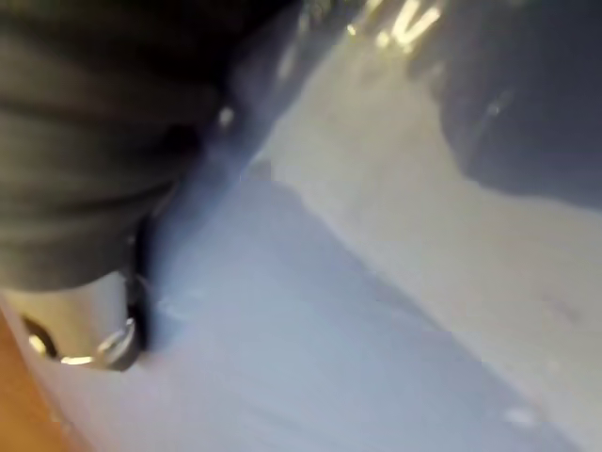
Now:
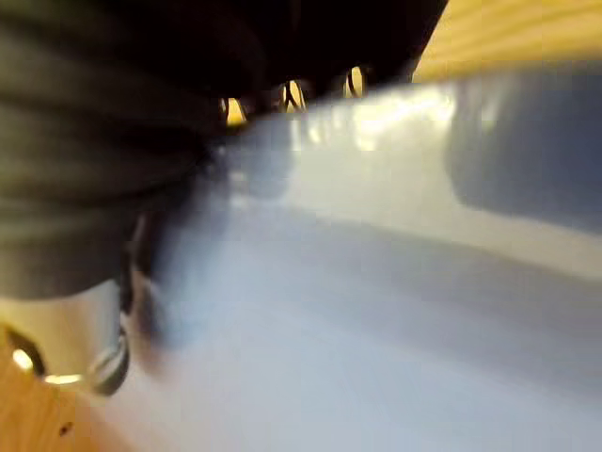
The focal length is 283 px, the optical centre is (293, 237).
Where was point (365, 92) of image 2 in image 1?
moved
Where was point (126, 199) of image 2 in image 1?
on the gripper
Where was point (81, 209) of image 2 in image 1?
on the gripper
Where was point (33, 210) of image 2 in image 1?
on the gripper
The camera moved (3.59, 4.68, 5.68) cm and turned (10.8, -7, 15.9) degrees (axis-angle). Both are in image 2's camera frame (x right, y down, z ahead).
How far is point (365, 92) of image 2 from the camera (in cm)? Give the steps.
In image 1: it moved, so can't triangulate
Depth by eye ~ 6.9 cm
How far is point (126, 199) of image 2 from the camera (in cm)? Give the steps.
In image 1: it moves with the camera, so can't triangulate
Depth by eye ~ 11.0 cm
